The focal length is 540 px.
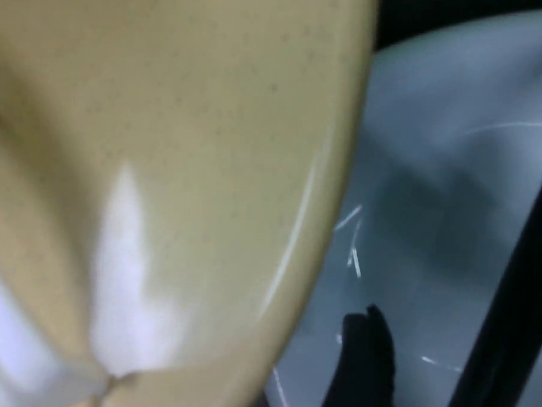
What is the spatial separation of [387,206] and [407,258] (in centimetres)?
1.6

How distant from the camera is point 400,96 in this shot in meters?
0.13

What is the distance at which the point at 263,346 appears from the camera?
7.9 cm

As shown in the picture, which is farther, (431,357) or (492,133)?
(431,357)

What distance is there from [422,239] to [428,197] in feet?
0.04

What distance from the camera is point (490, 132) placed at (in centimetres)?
13.2

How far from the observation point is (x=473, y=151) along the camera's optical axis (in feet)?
0.44

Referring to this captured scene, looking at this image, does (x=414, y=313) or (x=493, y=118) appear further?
(x=414, y=313)

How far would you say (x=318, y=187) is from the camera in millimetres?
73

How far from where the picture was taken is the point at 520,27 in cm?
11.7

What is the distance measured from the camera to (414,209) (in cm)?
14.3

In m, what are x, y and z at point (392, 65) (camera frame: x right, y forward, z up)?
(0.028, 0.125, 0.032)

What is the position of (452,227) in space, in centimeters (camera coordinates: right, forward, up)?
(4.9, 14.3, -0.6)

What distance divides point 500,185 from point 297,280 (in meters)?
0.08

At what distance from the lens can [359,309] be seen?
15.4 centimetres

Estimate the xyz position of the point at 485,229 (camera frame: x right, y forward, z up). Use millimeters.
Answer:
(57, 141, -7)

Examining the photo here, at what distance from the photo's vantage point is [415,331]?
154 millimetres

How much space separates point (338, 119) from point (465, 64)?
68mm

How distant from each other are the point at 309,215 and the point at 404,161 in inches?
2.79

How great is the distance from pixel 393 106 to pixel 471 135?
0.02m
